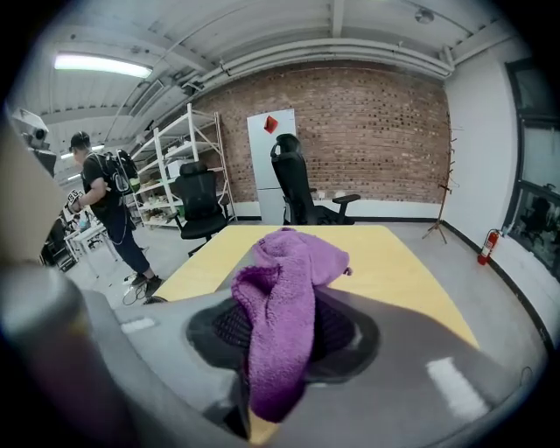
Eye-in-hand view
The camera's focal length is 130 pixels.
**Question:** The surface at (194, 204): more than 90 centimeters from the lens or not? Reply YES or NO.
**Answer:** YES

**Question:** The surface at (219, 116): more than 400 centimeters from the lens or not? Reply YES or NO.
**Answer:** NO

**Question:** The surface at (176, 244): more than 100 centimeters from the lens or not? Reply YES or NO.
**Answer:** YES

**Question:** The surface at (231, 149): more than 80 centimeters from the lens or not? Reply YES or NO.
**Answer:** YES

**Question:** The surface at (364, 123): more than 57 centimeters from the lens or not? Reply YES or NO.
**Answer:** YES

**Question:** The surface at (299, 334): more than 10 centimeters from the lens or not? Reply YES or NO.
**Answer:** NO

